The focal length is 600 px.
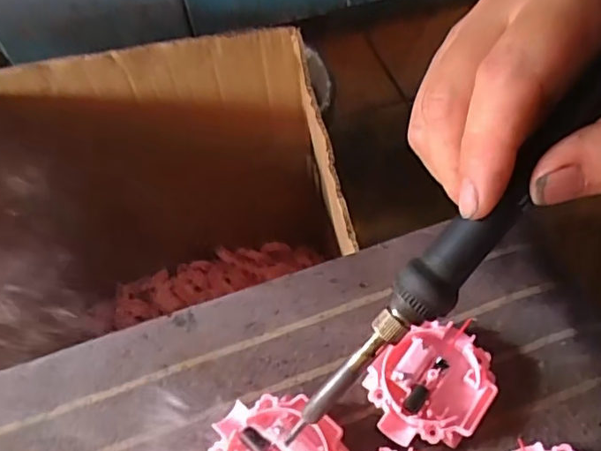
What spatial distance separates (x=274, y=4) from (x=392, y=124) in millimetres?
339

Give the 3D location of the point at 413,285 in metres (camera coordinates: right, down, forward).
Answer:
(0.039, 0.020, 0.199)

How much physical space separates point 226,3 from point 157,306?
62.5 cm

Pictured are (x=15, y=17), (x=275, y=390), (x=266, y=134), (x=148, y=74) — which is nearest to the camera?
(x=275, y=390)

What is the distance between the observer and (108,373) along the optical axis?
0.896 feet

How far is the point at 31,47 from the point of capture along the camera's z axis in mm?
1116

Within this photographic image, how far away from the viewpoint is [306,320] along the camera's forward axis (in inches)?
10.99

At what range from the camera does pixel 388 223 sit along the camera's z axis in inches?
43.40

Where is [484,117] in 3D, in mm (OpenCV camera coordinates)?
(57, -33, 182)

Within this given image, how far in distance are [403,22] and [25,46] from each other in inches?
30.25

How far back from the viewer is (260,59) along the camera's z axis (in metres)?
0.672

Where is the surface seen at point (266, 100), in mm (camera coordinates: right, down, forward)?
(-37, -146, 723)

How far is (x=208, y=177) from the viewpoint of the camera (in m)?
0.833

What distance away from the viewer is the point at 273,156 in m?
0.806

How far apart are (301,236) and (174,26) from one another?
20.16 inches

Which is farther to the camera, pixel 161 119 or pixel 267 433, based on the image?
pixel 161 119

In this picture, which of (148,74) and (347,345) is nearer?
(347,345)

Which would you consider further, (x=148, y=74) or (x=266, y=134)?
(x=266, y=134)

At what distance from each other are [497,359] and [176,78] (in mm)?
524

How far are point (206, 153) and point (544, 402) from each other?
616 millimetres

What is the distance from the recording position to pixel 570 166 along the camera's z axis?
0.179 m

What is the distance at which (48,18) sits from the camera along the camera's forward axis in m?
1.093

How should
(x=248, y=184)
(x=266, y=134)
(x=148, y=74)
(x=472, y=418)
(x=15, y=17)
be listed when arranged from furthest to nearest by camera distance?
(x=15, y=17), (x=248, y=184), (x=266, y=134), (x=148, y=74), (x=472, y=418)
